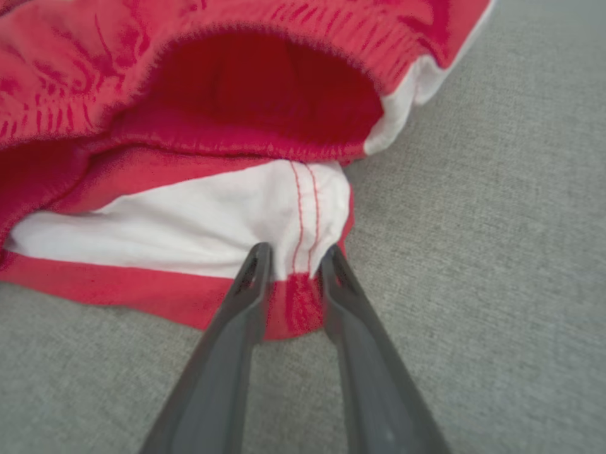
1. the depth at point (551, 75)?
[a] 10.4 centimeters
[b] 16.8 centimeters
b
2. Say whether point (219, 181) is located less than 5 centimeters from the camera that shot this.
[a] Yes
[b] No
b
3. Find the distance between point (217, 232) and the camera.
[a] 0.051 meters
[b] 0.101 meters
b
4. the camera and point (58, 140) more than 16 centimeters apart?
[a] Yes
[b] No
b
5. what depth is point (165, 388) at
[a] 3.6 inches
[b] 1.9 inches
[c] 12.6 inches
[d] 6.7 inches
a
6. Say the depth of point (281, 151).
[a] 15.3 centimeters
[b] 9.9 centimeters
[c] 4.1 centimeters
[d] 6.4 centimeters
b
